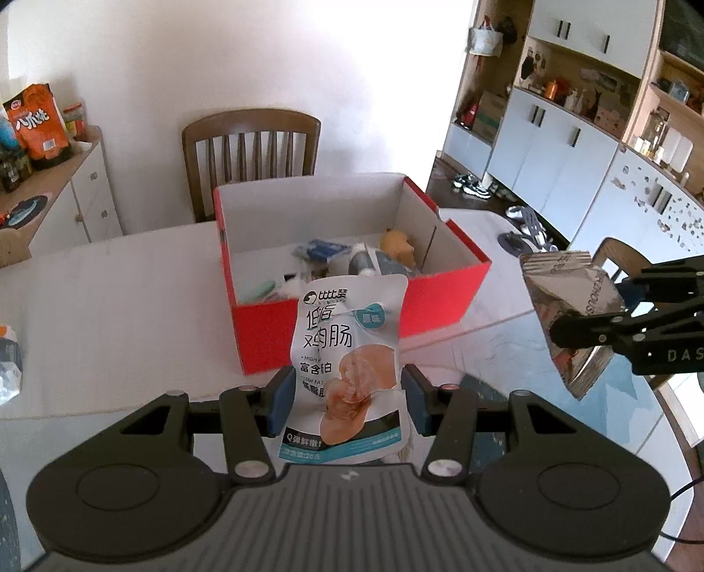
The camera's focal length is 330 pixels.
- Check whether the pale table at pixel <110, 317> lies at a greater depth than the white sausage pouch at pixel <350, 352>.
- yes
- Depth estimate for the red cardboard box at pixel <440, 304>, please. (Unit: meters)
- Its depth is about 0.36 meters.
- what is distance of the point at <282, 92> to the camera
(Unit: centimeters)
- Around 92 centimeters.
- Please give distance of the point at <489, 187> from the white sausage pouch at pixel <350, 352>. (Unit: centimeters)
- Around 288 centimeters, point to point.
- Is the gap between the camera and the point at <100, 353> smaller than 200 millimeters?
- no
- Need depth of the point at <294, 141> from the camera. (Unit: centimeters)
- 103 centimeters or so.
